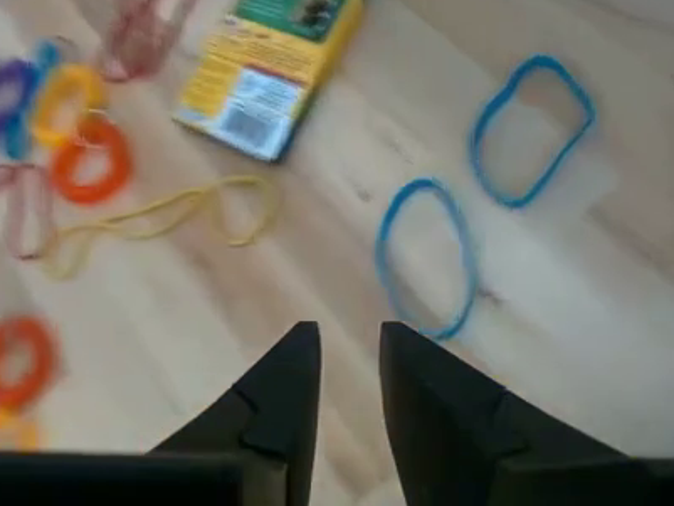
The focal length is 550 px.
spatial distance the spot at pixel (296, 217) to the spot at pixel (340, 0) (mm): 114
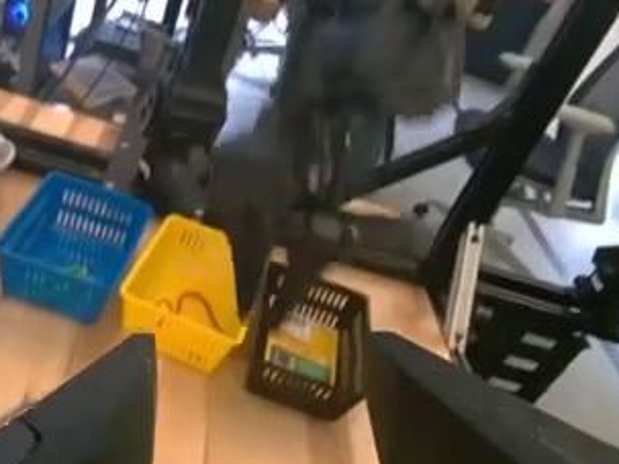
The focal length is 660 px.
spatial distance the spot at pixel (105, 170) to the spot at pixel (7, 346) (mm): 313
